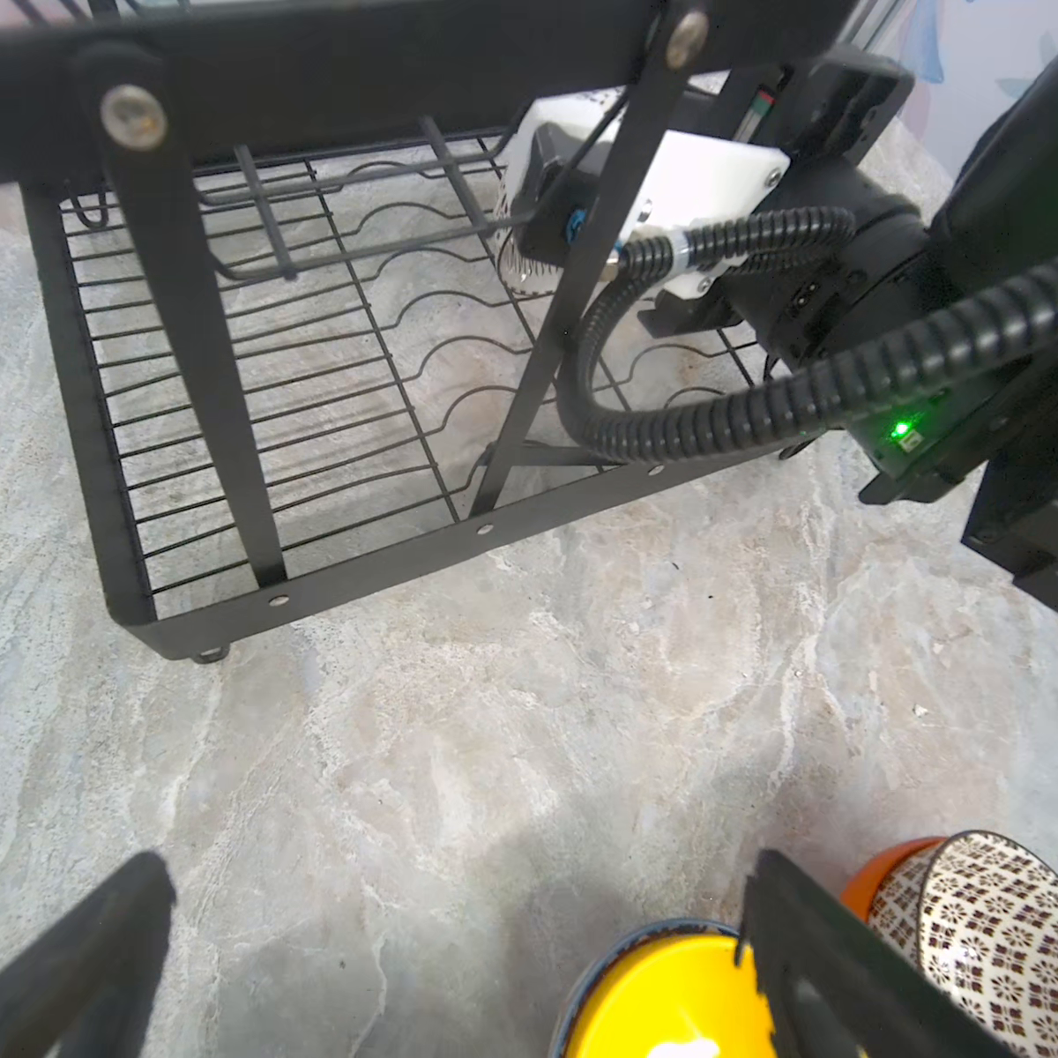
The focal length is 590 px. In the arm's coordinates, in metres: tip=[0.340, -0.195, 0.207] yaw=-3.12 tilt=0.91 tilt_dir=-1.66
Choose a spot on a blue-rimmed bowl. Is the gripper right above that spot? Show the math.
Blue-rimmed bowl: pixel (637, 943)
Where the gripper would land: (395, 853)
Error right in the image ≈ 0.089 m
Error up in the image ≈ -0.029 m
Image right, in the arm's axes = (cos(yaw), sin(yaw)) = (cos(-3.12), sin(-3.12)) = (-1.000, -0.022)
Image up, in the arm's axes = (-sin(yaw), cos(yaw)) = (0.022, -1.000)
Move = error right · image right + error up · image up = 0.089 · (-1.000, -0.022) + (-0.029) · (0.022, -1.000) = (-0.090, 0.027) m
Goal = tip + move = (0.340, -0.195) + (-0.090, 0.027) = (0.250, -0.168) m
Length of the move = √((-0.090)² + 0.027²) = 0.094 m
Lined up (within 0.02 m)? 0.094 ≥ 0.02, so no
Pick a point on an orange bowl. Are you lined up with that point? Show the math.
Orange bowl: pixel (867, 886)
Where the gripper would land: (395, 853)
Error right in the image ≈ 0.198 m
Error up in the image ≈ -0.013 m
Image right, in the arm's axes = (cos(yaw), sin(yaw)) = (cos(-3.12), sin(-3.12)) = (-1.000, -0.022)
Image up, in the arm's axes = (-sin(yaw), cos(yaw)) = (0.022, -1.000)
Move = error right · image right + error up · image up = 0.198 · (-1.000, -0.022) + (-0.013) · (0.022, -1.000) = (-0.198, 0.009) m
Goal = tip + move = (0.340, -0.195) + (-0.198, 0.009) = (0.142, -0.186) m
Length of the move = √((-0.198)² + 0.009²) = 0.198 m
Lined up (within 0.02 m)? 0.198 ≥ 0.02, so no
